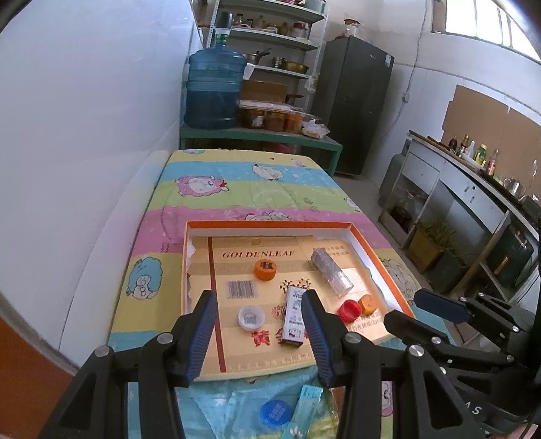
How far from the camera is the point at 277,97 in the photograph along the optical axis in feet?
3.428

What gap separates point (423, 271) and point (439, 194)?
1.659 ft

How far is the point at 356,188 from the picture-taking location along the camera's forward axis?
2.088m

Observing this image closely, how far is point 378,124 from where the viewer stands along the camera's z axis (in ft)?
6.929

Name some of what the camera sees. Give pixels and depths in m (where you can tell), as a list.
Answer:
- teal flat packet (299,422): 0.144 m
- blue cap (275,412): 0.149 m
- clear patterned tube (331,271)
- white cap (251,317): 0.239 m
- dark refrigerator (356,101): 1.803 m
- small white carton (294,316): 0.242 m

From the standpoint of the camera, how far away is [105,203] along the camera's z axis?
216mm

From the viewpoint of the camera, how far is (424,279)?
1.142 m

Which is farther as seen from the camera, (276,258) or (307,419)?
(276,258)

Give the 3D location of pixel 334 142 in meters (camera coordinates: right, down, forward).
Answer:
(0.345, -0.419, 1.118)

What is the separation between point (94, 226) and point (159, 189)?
279 millimetres

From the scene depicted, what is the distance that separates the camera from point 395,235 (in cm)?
145.5

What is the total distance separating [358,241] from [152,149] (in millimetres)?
475

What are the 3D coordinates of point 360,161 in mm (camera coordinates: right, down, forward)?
(992, -652, 2251)

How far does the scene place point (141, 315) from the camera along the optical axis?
21.2 centimetres

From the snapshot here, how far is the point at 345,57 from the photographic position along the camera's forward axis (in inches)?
59.43

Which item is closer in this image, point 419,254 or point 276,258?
point 276,258

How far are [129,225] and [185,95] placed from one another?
2.624 ft

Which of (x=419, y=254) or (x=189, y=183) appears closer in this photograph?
(x=189, y=183)
